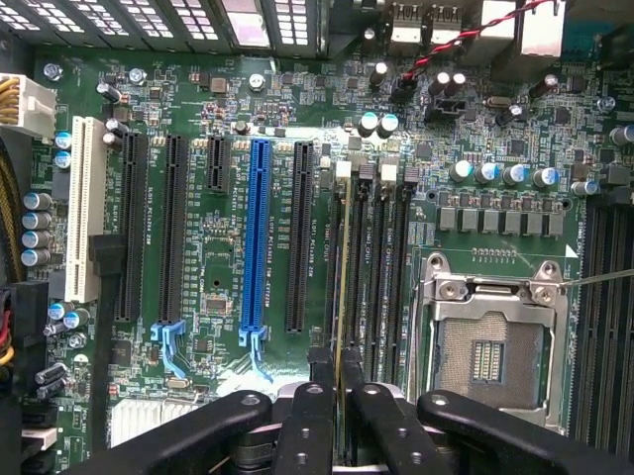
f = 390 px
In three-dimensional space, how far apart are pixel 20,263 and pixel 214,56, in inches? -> approx. 5.5in
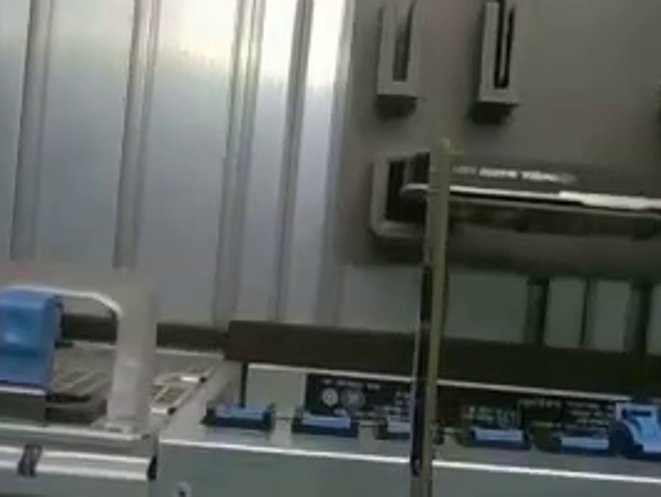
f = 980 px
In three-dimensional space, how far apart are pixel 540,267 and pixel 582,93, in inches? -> approx. 2.6in
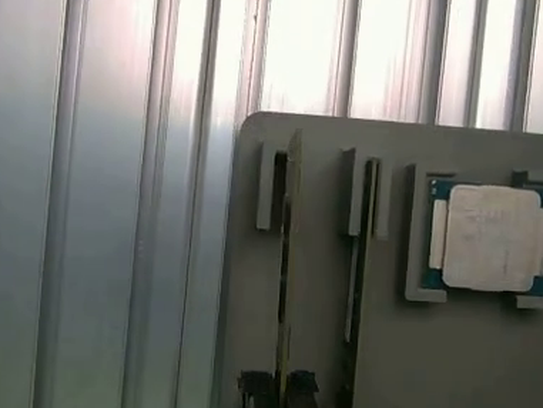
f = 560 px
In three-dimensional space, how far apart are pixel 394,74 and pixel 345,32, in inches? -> approx. 1.1in
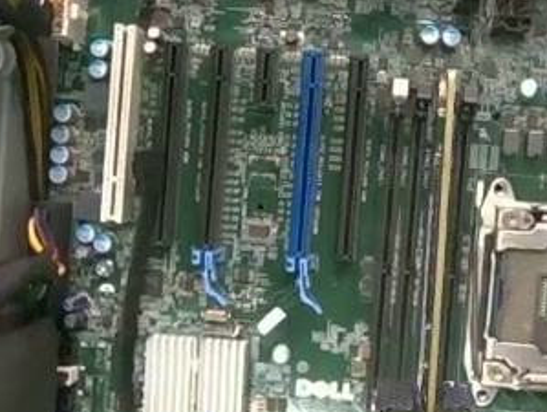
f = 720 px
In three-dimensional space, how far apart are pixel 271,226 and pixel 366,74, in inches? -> approx. 3.2in
